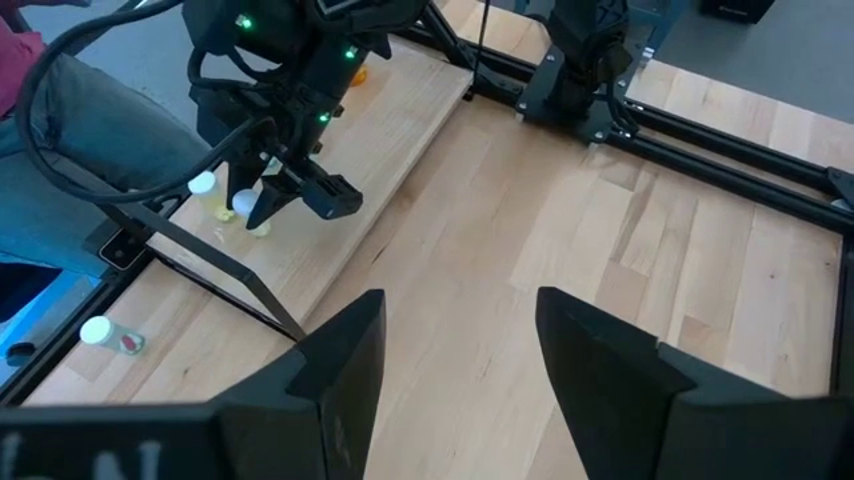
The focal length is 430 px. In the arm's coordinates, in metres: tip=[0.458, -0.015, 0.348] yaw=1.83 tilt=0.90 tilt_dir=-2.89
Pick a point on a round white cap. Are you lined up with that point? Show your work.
Round white cap: pixel (244, 200)
Spot straight below the gripper: (432, 448)
Error right in the picture ≈ -0.181 m
Error up in the picture ≈ 0.201 m
Picture right, in the arm's axes = (cos(yaw), sin(yaw)) = (cos(1.83), sin(1.83)) = (-0.256, 0.967)
Picture up, in the arm's axes = (-sin(yaw), cos(yaw)) = (-0.967, -0.256)
Move = error right * picture right + error up * picture up = -0.181 * (-0.256, 0.967) + 0.201 * (-0.967, -0.256) = (-0.148, -0.226) m
New position = tip + move = (0.458, -0.015) + (-0.148, -0.226) = (0.310, -0.241) m
Length of the move = sqrt((-0.148)^2 + (-0.226)^2) = 0.270 m
Lined up (within 0.02 m)? 0.270 >= 0.02, so no
